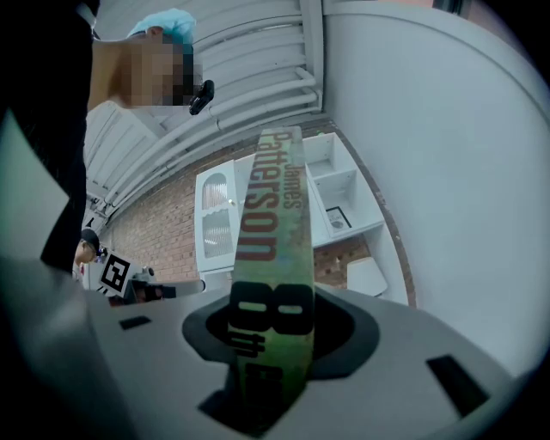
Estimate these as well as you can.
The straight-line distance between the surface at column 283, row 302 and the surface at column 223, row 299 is 0.037 meters.
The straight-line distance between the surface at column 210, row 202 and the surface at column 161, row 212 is 1.142 meters.
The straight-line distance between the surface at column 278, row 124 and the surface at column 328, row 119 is 0.589 meters.
